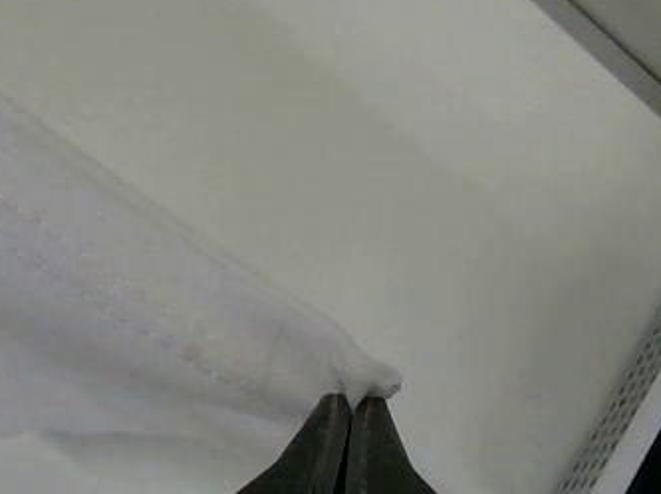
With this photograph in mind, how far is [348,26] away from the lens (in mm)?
444

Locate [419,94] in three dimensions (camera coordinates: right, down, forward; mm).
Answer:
(51, -86, 448)

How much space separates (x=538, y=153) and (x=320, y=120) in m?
0.13

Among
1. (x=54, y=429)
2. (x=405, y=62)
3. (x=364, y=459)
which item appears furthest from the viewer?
(x=405, y=62)

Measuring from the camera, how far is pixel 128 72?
16.16 inches

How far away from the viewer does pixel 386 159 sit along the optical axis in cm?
43.7

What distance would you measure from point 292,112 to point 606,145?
0.19 m

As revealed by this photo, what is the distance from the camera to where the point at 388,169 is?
0.44m

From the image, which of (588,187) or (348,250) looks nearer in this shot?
(348,250)

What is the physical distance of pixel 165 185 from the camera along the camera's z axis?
1.330 feet

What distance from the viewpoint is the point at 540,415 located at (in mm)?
434

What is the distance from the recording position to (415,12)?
456 millimetres

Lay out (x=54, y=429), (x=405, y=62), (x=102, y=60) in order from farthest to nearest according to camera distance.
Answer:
(x=405, y=62), (x=102, y=60), (x=54, y=429)

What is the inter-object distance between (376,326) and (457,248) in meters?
0.07

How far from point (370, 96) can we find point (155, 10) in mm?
120

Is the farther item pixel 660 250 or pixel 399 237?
pixel 660 250

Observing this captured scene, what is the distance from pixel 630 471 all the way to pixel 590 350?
0.13 meters

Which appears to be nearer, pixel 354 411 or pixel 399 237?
pixel 354 411

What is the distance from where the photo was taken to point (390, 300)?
1.391 feet

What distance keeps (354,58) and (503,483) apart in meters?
0.25

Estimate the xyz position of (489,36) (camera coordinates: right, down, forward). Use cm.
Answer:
(9.4, -12.3, 46.4)

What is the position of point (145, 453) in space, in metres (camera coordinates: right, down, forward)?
(-0.090, 0.101, 0.381)

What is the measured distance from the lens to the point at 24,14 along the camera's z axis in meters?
0.40
